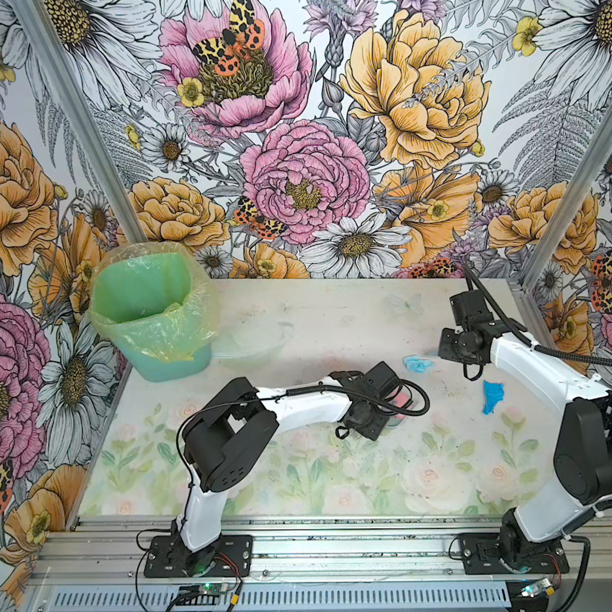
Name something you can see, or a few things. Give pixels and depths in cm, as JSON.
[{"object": "aluminium rail frame", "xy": [308, 563], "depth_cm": 74.8}, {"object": "green bin with bag", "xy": [158, 302], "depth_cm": 100.0}]
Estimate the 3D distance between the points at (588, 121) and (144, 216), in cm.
114.0
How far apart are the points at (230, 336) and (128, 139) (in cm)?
54.3
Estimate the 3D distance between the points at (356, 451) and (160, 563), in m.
0.444
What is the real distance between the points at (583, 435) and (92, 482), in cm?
91.6
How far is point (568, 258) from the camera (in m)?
1.080
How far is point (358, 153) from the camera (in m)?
0.953
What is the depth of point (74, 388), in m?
0.857
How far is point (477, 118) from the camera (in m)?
0.895
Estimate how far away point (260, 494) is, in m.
0.824
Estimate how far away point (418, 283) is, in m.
1.265
